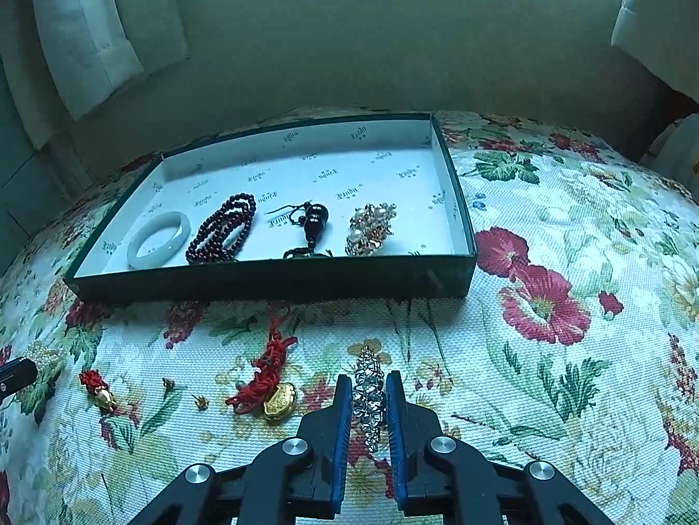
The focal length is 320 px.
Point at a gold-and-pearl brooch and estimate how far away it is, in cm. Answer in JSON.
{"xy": [371, 230], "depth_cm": 20.5}
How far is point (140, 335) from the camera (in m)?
0.188
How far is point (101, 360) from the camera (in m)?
0.176
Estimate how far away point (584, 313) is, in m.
0.171
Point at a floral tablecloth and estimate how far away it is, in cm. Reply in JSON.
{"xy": [575, 373], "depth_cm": 14.8}
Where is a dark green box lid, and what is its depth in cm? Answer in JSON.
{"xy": [272, 282], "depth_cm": 17.9}
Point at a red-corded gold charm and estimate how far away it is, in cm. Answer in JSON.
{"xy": [277, 399], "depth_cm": 15.0}
